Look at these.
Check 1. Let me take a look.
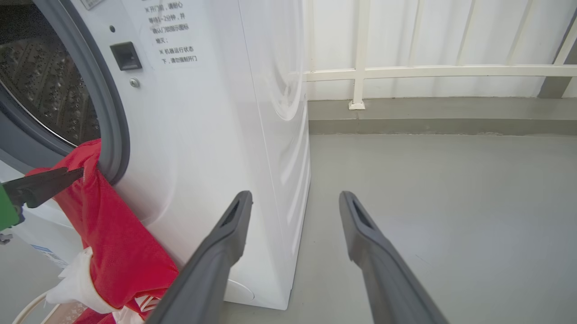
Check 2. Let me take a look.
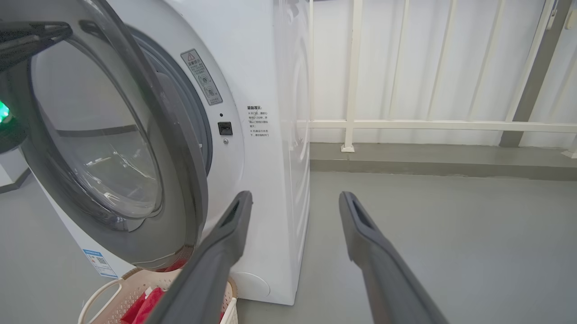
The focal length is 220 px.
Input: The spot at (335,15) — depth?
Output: 105.8 cm
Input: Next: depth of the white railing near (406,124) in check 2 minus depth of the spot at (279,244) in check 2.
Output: 74.1 cm
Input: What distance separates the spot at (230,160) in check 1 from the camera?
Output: 22.1 cm
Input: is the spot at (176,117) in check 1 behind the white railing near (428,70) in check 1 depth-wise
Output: Nope
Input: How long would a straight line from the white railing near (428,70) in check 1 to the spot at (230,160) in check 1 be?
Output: 109.2 cm
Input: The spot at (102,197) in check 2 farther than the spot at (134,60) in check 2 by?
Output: 26.5 cm
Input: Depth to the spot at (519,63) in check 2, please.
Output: 103.0 cm
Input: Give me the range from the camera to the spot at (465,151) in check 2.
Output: 122.5 cm
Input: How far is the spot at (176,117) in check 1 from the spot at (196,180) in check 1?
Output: 7.3 cm
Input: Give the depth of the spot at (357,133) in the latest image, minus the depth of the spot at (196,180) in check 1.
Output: 113.4 cm
